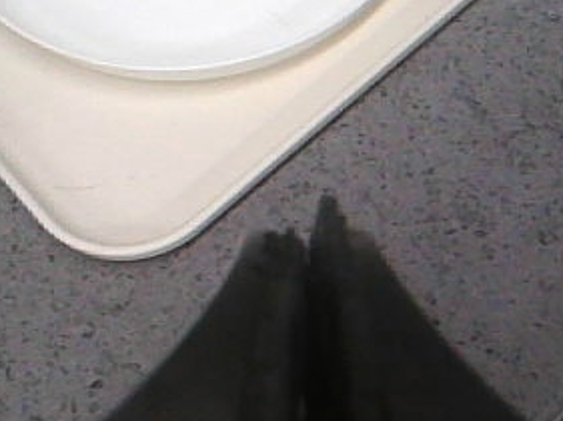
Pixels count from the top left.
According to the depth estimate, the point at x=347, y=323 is ninety-six millimetres from the camera.
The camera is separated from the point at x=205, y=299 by three hundred nine millimetres.
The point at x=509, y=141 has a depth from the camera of three hundred twenty-seven millimetres.
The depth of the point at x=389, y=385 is eighty-four millimetres.
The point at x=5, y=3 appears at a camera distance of three hundred forty-nine millimetres.
